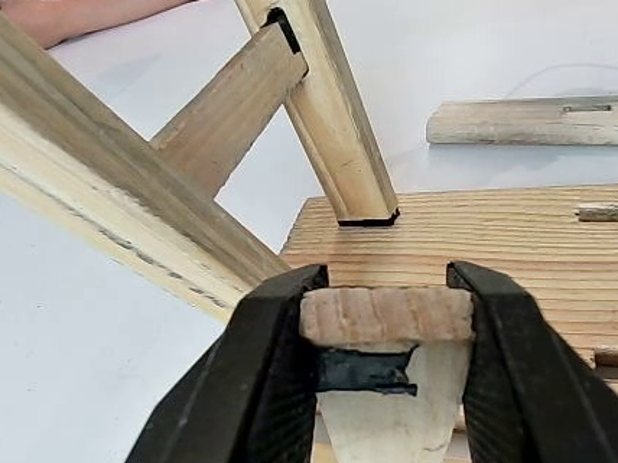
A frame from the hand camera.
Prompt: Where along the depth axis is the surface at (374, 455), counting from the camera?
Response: 9.8 centimetres

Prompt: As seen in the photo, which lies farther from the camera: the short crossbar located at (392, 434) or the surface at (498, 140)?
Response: the surface at (498, 140)

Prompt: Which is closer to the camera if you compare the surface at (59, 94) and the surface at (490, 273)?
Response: the surface at (490, 273)

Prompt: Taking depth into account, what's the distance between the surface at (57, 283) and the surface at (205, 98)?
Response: 26.0 centimetres

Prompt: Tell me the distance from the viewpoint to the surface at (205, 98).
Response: 15.9 centimetres

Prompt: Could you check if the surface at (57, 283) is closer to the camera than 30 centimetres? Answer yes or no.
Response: no

